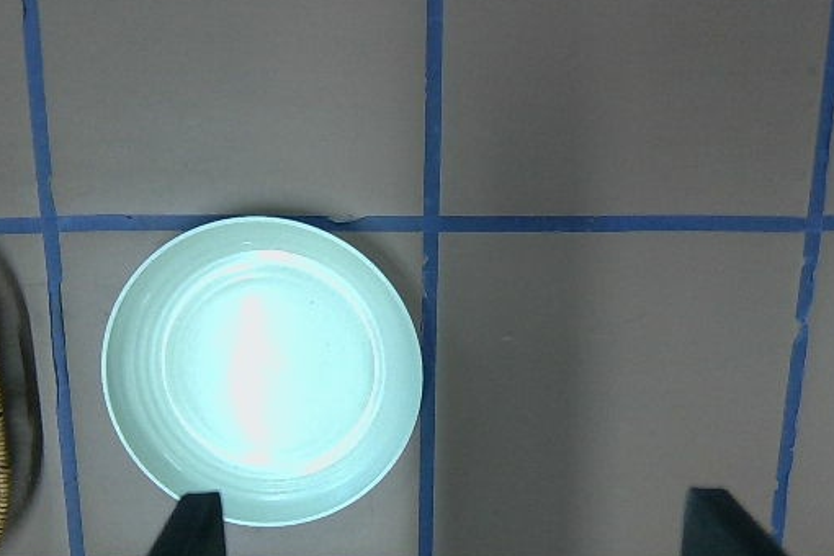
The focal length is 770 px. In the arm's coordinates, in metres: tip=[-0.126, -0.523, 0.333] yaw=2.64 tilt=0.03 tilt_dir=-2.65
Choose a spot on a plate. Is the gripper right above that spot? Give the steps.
Plate: at (262, 349)
Going straight down, the gripper lands at: (418, 294)
Error right in the image: about -0.099 m
Error up in the image: about -0.032 m
Image right, in the arm's axes = (cos(yaw), sin(yaw)) = (cos(2.64), sin(2.64)) = (-0.877, 0.481)
Image up, in the arm's axes = (-sin(yaw), cos(yaw)) = (-0.481, -0.877)
Move = error right * image right + error up * image up = -0.099 * (-0.877, 0.481) + (-0.032) * (-0.481, -0.877) = (0.102, -0.020) m
New position = tip + move = (-0.126, -0.523) + (0.102, -0.020) = (-0.024, -0.543) m
Length of the move = sqrt(0.102^2 + (-0.020)^2) = 0.104 m
Lined up (within 0.02 m)? 0.104 >= 0.02, so no
